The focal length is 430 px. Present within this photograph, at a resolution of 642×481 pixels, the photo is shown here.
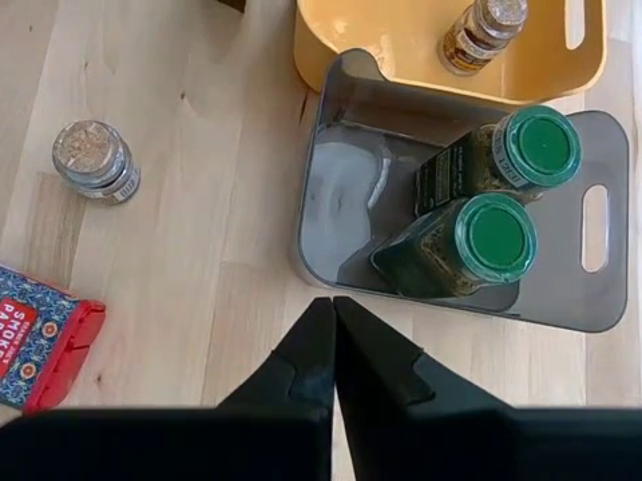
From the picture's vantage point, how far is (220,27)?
1.069ft

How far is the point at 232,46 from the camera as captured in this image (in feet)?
1.068

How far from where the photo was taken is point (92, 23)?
0.305 meters

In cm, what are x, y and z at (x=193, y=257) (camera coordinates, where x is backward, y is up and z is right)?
(-29.5, -1.1, -8.8)

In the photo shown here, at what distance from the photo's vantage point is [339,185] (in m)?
0.325

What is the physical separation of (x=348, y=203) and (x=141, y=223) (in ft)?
0.484

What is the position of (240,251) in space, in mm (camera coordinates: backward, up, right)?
(-302, -8, -57)

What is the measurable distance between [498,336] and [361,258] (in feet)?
0.395

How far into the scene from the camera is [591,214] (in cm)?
37.2

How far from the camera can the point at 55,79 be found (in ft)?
0.960

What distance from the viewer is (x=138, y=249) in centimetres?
28.8

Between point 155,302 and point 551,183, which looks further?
point 155,302

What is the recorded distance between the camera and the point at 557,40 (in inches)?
13.49

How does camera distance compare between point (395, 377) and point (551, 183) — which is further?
point (551, 183)

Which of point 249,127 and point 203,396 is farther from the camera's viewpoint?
point 249,127

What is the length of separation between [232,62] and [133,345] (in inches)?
8.48

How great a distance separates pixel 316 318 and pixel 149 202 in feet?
0.786
